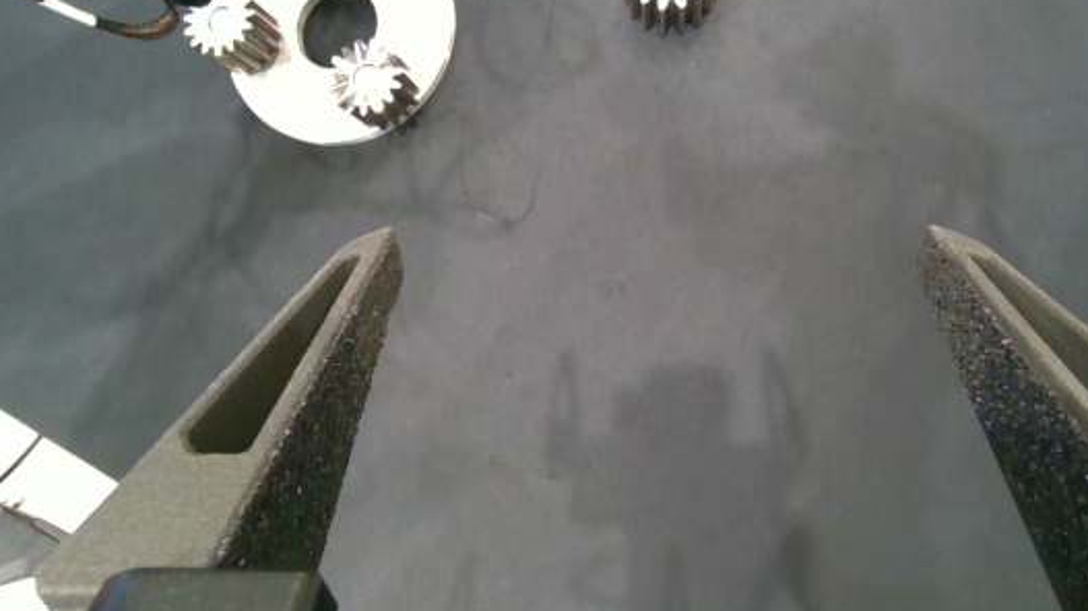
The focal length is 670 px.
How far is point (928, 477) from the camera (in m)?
0.33
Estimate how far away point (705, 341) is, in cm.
35.2
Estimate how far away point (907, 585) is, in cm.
32.8
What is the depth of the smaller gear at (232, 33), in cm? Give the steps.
True span ≈ 3.8 cm
Edges: (217, 59), (252, 1)
Span in the image = √((252 - 217)² + (59 - 1)²) = 68 px
Distance from the camera = focal length · true span / span in the image = 670 · 3.8 / 68 = 37.4 cm
